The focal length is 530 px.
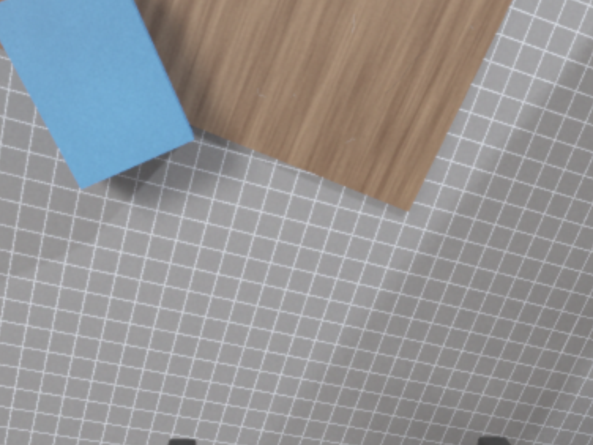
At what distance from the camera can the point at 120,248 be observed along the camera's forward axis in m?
0.250

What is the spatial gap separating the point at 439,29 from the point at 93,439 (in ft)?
0.876

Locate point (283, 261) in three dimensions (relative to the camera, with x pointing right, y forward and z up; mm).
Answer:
(-7, 268, -20)

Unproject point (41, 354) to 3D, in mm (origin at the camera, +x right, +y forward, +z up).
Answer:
(-128, 256, -66)

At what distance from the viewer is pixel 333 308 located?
281mm

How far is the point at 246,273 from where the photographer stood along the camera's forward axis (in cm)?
26.6

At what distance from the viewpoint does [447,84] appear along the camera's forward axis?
0.851 ft

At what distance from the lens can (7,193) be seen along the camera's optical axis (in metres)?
0.234

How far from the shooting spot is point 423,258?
28.3cm

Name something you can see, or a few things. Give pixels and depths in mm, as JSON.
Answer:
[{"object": "block", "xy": [92, 70], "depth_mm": 201}]

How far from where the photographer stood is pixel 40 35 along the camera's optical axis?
0.194 meters

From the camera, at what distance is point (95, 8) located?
0.196m
